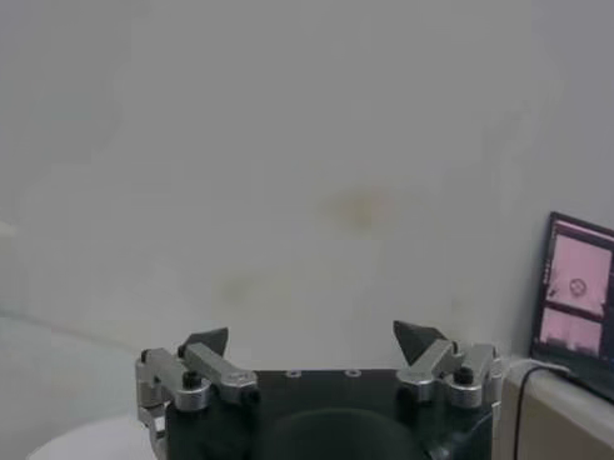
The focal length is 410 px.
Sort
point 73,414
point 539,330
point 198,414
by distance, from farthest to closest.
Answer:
point 539,330, point 73,414, point 198,414

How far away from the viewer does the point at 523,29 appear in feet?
2.344

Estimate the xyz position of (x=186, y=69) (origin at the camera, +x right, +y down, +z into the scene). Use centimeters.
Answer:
(-19.2, -25.7, 65.5)

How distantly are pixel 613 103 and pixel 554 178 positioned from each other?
173 mm

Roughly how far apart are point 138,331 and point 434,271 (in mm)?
496

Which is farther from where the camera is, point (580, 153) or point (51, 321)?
point (580, 153)

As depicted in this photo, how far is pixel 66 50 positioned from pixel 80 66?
3.5 centimetres

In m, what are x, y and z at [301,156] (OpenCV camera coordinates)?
(-0.009, -0.118, 0.669)

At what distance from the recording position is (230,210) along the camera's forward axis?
0.657 m

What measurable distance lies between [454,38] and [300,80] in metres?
0.271

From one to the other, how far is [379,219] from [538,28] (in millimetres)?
430

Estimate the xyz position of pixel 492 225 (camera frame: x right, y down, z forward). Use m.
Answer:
(0.316, -0.007, 0.713)

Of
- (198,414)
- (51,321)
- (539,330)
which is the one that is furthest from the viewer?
(539,330)

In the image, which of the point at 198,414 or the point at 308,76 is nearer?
the point at 198,414

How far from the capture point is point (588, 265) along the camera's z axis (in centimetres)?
72.0

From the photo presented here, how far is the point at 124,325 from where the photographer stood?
640mm

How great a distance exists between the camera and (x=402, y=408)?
14.9 cm

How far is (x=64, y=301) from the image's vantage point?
24.71 inches

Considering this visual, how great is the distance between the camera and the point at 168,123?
2.124 feet

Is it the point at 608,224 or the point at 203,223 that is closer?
the point at 203,223

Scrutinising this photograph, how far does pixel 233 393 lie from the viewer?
0.488ft

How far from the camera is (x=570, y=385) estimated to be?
519mm

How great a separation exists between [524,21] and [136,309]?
80.4 centimetres
